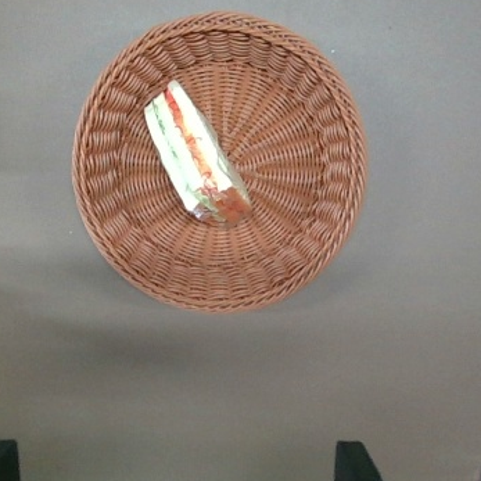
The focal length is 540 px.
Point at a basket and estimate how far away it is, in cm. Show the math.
Pixel: (106, 216)
Edge pixels: (219, 13), (219, 311)
Apparent size = 311 - 13 = 298 px
Actual size: about 29.2 cm
Distance from the camera = focal length * actual size / apparent size = 540 * 29.2 / 298 = 52.9 cm
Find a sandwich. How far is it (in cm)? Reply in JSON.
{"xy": [196, 153], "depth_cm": 48.5}
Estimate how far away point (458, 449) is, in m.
0.68
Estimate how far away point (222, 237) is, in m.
0.60
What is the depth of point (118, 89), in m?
0.53
